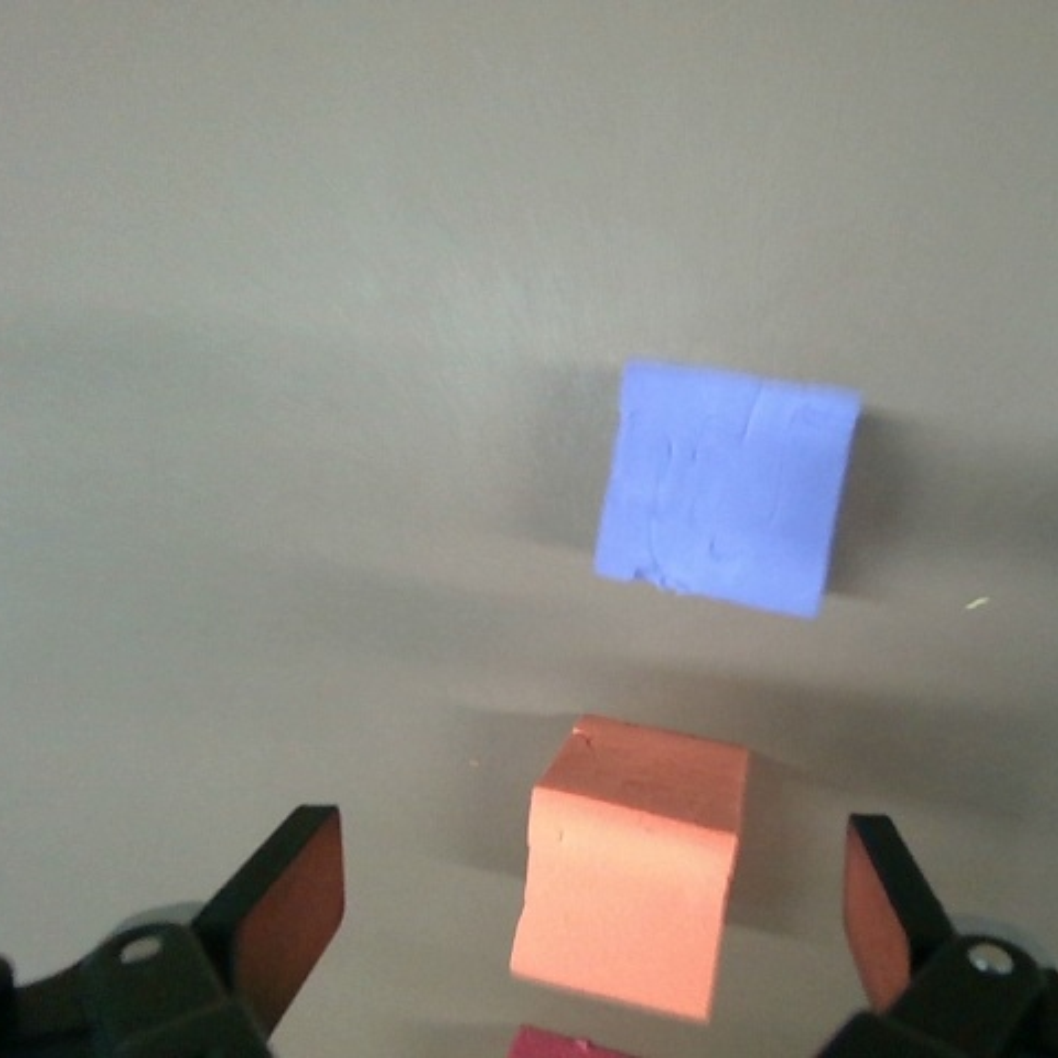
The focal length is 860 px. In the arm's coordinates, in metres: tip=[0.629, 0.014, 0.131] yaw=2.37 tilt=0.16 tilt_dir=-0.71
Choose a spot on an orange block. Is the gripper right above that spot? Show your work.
Orange block: at (638, 805)
Where the gripper would land: (679, 680)
Gap right in the image ≈ -0.005 m
Gap up in the image ≈ -0.022 m
Image right, in the arm's axes = (cos(yaw), sin(yaw)) = (cos(2.37), sin(2.37)) = (-0.717, 0.697)
Image up, in the arm's axes = (-sin(yaw), cos(yaw)) = (-0.697, -0.717)
Move = gap right · image right + gap up · image up = -0.005 · (-0.717, 0.697) + (-0.022) · (-0.697, -0.717) = (0.019, 0.012) m
Goal = tip + move = (0.629, 0.014) + (0.019, 0.012) = (0.648, 0.026) m
Distance to move = √(0.019² + 0.012²) = 0.022 m
Lined up (within 0.02 m)? 0.022 ≥ 0.02, so no
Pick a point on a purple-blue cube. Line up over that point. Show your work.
Purple-blue cube: at (721, 501)
Where the gripper would land: (679, 680)
Gap right in the image ≈ 0.020 m
Gap up in the image ≈ 0.065 m
Image right, in the arm's axes = (cos(yaw), sin(yaw)) = (cos(2.37), sin(2.37)) = (-0.717, 0.697)
Image up, in the arm's axes = (-sin(yaw), cos(yaw)) = (-0.697, -0.717)
Move = gap right · image right + gap up · image up = 0.020 · (-0.717, 0.697) + 0.065 · (-0.697, -0.717) = (-0.060, -0.033) m
Goal = tip + move = (0.629, 0.014) + (-0.060, -0.033) = (0.569, -0.019) m
Distance to move = √((-0.060)² + (-0.033)²) = 0.068 m
Lined up to begin with (within 0.02 m)? 0.068 ≥ 0.02, so no
